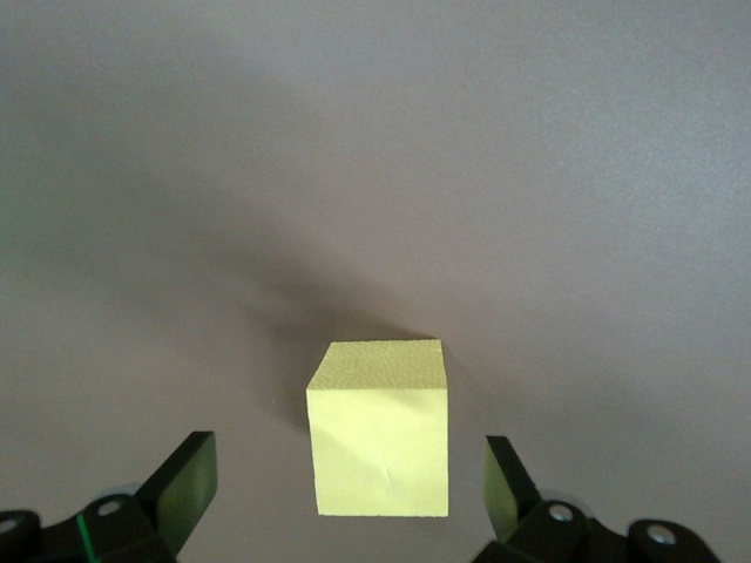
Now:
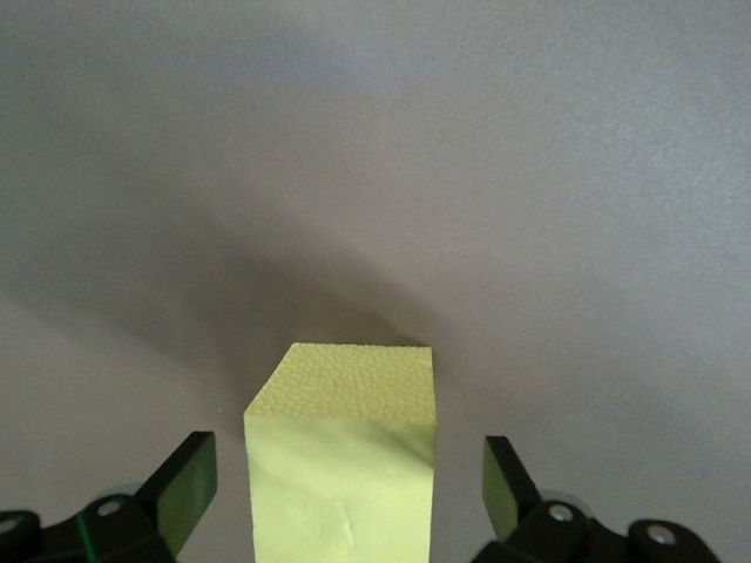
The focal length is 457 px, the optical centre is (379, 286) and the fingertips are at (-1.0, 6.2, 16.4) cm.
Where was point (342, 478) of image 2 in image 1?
[380, 435]
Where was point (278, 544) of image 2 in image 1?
[334, 490]
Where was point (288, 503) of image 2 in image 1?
[340, 457]
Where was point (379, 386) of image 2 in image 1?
[403, 367]
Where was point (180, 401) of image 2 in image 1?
[239, 396]
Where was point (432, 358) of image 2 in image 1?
[441, 346]
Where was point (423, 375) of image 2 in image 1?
[435, 358]
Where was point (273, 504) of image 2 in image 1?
[329, 458]
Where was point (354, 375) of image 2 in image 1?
[383, 361]
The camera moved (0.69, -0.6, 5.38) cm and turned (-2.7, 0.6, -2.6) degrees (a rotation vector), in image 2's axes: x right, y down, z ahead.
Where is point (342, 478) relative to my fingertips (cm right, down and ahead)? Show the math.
In image 1: (380, 435)
Lens distortion: small
With the camera's turn undone = (380, 435) rotated by (2.7, -0.6, 2.6) degrees = (369, 411)
Parallax in y = 411 - 478 = -67 px
Pixels from centre = 411 - 286 = 125 px
Depth = (focal length * move down - pixels from centre * move ahead) / parallax = (457 * (-0.6) - 125 * 5.38) / (-67) = (-274.2 - 672.5) / (-67) = -946.7 / (-67) = 14.1 cm
Right of the camera = (x - centre x) * depth / focal length = (342 - 379) * 14.1 / 457 = -1.1 cm
Down from the camera = (y - centre y) * depth / focal length = (478 - 286) * 14.1 / 457 = 5.9 cm
From the fingertips = (right, down, depth) - fingertips = (-1.1, 5.9, 14.1) - (-1.0, 6.2, 16.4) = (-0.1, -0.3, -2.3) cm
Between the fingers? yes
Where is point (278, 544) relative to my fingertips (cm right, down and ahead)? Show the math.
In image 1: (334, 490)
Lens distortion: small
With the camera's turn undone = (334, 490) rotated by (2.7, -0.6, 2.6) degrees = (322, 463)
Parallax in y = 463 - 544 = -81 px
Pixels from centre = 463 - 286 = 177 px
Depth = (focal length * move down - pixels from centre * move ahead) / parallax = (457 * (-0.6) - 177 * 5.38) / (-81) = (-274.2 - 952.26) / (-81) = -1226.46 / (-81) = 15.1 cm
Right of the camera = (x - centre x) * depth / focal length = (278 - 379) * 15.1 / 457 = -3.3 cm
Down from the camera = (y - centre y) * depth / focal length = (544 - 286) * 15.1 / 457 = 8.5 cm
From the fingertips = (right, down, depth) - fingertips = (-3.3, 8.5, 15.1) - (-1.0, 6.2, 16.4) = (-2.3, 2.3, -1.3) cm
Between the fingers? no
